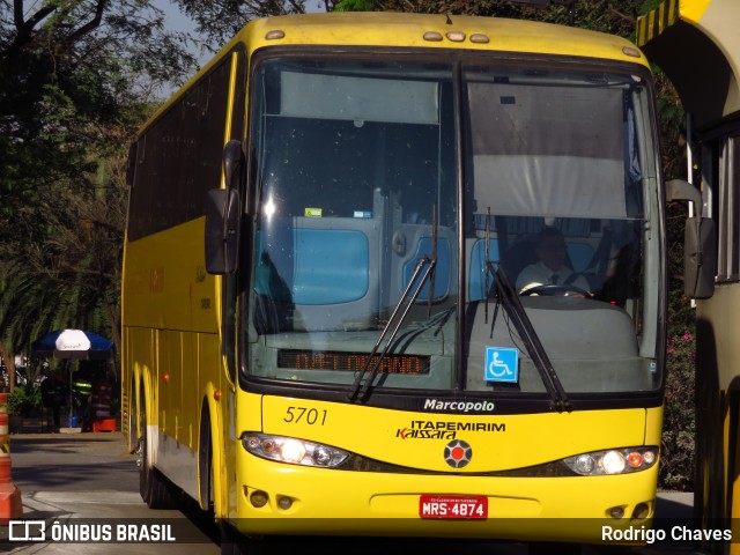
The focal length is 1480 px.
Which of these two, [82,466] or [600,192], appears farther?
[82,466]

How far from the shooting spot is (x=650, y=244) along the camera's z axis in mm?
9086

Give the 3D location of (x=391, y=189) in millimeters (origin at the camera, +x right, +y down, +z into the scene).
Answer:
(128, -531, 8914)

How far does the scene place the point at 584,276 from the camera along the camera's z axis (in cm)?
901

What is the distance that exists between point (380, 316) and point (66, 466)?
13.4 m

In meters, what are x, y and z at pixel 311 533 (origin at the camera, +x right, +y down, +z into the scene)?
(-0.34, 1.49, 8.63)

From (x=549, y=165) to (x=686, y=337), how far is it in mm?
8394

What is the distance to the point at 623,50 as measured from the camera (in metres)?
9.53

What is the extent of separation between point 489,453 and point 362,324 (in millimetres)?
1048

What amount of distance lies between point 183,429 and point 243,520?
298cm

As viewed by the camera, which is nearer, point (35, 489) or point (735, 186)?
point (735, 186)

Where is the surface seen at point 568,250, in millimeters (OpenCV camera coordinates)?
(1198, -164, 8969)

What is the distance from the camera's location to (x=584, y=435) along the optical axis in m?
8.66

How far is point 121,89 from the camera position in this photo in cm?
2861

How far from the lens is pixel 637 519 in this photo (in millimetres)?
8703

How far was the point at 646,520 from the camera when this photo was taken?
8.77 metres

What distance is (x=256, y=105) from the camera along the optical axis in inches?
356

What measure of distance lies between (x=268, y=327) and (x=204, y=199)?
88.4 inches

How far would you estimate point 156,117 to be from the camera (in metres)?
14.8

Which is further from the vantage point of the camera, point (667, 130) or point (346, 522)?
point (667, 130)

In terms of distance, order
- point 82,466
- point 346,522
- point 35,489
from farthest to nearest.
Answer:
point 82,466 → point 35,489 → point 346,522

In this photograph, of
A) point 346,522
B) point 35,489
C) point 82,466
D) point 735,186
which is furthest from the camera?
point 82,466

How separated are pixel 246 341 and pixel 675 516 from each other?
20.4ft
